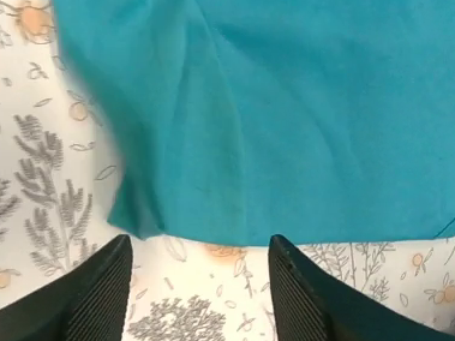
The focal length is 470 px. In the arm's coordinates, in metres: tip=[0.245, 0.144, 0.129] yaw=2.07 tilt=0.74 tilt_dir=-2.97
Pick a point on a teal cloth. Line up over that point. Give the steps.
Teal cloth: at (313, 65)
Spot straight below the gripper: (143, 183)
Offset right in the image ≈ 0.099 m
Offset up in the image ≈ 0.064 m
Image right, in the arm's axes = (cos(yaw), sin(yaw)) = (cos(2.07), sin(2.07)) = (-0.479, 0.878)
Image up, in the arm's axes = (-sin(yaw), cos(yaw)) = (-0.878, -0.479)
Move = offset right × image right + offset up × image up = 0.099 × (-0.479, 0.878) + 0.064 × (-0.878, -0.479) = (-0.104, 0.056) m
Target = tip + move = (0.245, 0.144) + (-0.104, 0.056) = (0.141, 0.200) m
Length of the move = √((-0.104)² + 0.056²) = 0.118 m
Lined up to begin with (within 0.02 m)? 0.118 ≥ 0.02, so no
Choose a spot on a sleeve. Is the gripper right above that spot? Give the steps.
Sleeve: at (135, 34)
Spot straight below the gripper: (143, 183)
Offset right in the image ≈ -0.003 m
Offset up in the image ≈ 0.078 m
Image right, in the arm's axes = (cos(yaw), sin(yaw)) = (cos(2.07), sin(2.07)) = (-0.479, 0.878)
Image up, in the arm's axes = (-sin(yaw), cos(yaw)) = (-0.878, -0.479)
Move = offset right × image right + offset up × image up = -0.003 × (-0.479, 0.878) + 0.078 × (-0.878, -0.479) = (-0.067, -0.040) m
Target = tip + move = (0.245, 0.144) + (-0.067, -0.040) = (0.178, 0.104) m
Length of the move = √((-0.067)² + (-0.040)²) = 0.078 m
Lined up (within 0.02 m)? 0.078 ≥ 0.02, so no
